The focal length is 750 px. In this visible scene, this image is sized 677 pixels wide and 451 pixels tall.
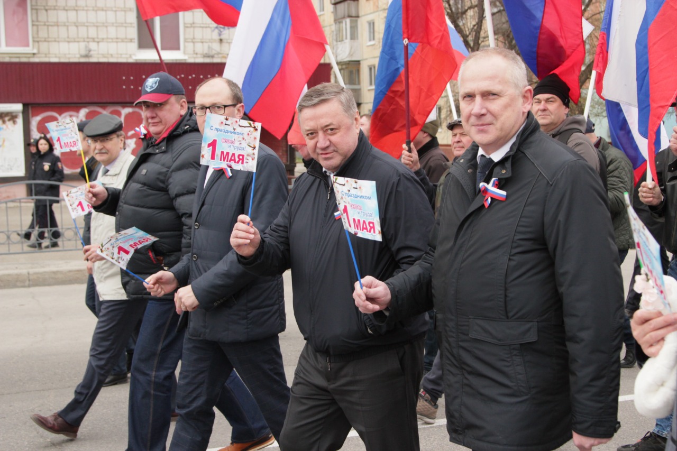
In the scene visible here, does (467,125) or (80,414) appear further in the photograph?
(80,414)

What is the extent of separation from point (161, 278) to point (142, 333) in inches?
17.1

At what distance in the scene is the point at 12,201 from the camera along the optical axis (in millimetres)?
11695

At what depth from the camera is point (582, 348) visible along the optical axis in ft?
7.83

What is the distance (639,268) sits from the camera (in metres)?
6.26

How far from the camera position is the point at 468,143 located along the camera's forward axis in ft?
18.5

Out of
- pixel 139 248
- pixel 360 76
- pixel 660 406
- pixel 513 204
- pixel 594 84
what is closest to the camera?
pixel 660 406

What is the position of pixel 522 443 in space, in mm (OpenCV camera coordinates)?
(615, 731, 2510)

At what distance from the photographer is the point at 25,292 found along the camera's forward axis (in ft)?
32.1

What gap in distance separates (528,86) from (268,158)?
5.03 feet

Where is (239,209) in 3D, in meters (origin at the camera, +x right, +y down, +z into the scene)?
(-0.50, -0.08, 3.82)

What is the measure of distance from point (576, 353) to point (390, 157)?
1.24 m

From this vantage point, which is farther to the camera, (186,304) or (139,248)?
(139,248)

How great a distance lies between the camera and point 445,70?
18.4 feet

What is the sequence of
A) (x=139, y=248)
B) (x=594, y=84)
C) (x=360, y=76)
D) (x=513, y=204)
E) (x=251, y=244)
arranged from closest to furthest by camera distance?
(x=513, y=204), (x=251, y=244), (x=139, y=248), (x=594, y=84), (x=360, y=76)

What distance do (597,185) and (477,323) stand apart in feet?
2.00

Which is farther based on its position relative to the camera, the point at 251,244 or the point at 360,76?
the point at 360,76

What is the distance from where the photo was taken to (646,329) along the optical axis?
207 cm

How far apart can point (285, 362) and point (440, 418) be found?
1.82 metres

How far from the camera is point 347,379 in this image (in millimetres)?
3066

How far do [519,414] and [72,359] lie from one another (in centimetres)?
509

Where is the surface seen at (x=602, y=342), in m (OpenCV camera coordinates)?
(0.84, 0.37, 2.39)

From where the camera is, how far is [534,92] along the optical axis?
5.38 m
